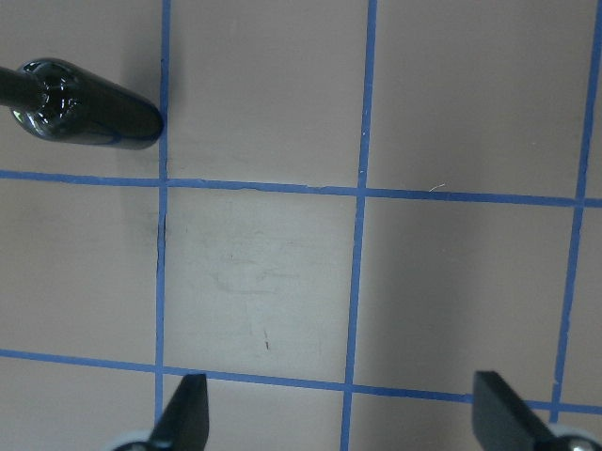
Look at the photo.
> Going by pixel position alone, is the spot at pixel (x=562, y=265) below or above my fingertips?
above
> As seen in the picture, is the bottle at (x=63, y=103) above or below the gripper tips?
above
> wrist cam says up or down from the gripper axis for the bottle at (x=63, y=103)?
up
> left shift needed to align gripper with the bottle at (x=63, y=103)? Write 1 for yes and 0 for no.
1
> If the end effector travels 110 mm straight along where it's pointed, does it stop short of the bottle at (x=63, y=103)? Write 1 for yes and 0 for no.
1
